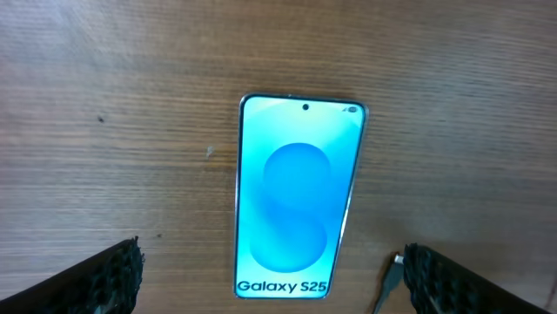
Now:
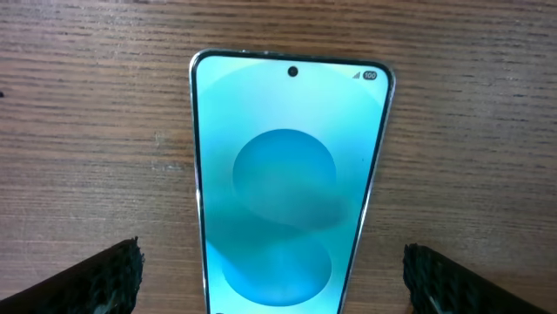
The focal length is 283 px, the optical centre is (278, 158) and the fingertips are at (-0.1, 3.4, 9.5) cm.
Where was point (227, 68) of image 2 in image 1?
[264, 104]
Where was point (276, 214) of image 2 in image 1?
[290, 202]
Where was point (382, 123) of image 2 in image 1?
[360, 139]
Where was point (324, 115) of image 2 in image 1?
[323, 134]
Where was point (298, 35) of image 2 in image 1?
[308, 83]
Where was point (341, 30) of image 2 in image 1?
[334, 80]
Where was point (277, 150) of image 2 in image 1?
[293, 156]
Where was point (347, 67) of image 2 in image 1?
[339, 104]
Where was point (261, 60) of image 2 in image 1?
[286, 100]
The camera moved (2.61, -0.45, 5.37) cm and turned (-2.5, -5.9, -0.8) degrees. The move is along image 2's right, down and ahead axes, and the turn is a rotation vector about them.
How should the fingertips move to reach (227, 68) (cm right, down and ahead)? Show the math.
In image 1: (264, 104)
Lens distortion: small
Without the rotation = (264, 104) rotated by (2.5, 5.9, 0.8) degrees = (294, 91)
Disparity in x = 294 − 227 = 67 px
Pixels from centre = 294 − 278 = 16 px
Depth = (focal length × move right − pixels from centre × move ahead) ÷ disparity = (283 × 2.61 − 16 × 5.37) ÷ 67 = (738.63 − 85.92) ÷ 67 = 652.71 ÷ 67 = 9.7 cm
Right of the camera = (x − centre x) × depth ÷ focal length = (227 − 278) × 9.7 ÷ 283 = -1.7 cm
Down from the camera = (y − centre y) × depth ÷ focal length = (68 − 158) × 9.7 ÷ 283 = -3.1 cm
From the fingertips = (right, down, depth) − fingertips = (-1.7, -3.1, 9.7) − (-0.1, 3.4, 9.5) = (-1.6, -6.5, 0.2) cm
Between the fingers? no
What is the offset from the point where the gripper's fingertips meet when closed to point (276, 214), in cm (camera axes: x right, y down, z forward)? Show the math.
In image 1: (290, 202)
Lens distortion: small
Without the rotation = (290, 202) rotated by (2.5, 5.9, 0.8) degrees = (319, 190)
Disparity in x = 319 − 276 = 43 px
Pixels from centre = 319 − 278 = 41 px
Depth = (focal length × move right − pixels from centre × move ahead) ÷ disparity = (283 × 2.61 − 41 × 5.37) ÷ 43 = (738.63 − 220.17) ÷ 43 = 518.46 ÷ 43 = 12.1 cm
Right of the camera = (x − centre x) × depth ÷ focal length = (276 − 278) × 12.1 ÷ 283 = -0.1 cm
Down from the camera = (y − centre y) × depth ÷ focal length = (214 − 158) × 12.1 ÷ 283 = 2.4 cm
From the fingertips = (right, down, depth) − fingertips = (-0.1, 2.4, 12.1) − (-0.1, 3.4, 9.5) = (0.0, -1.0, 2.6) cm
Between the fingers? no
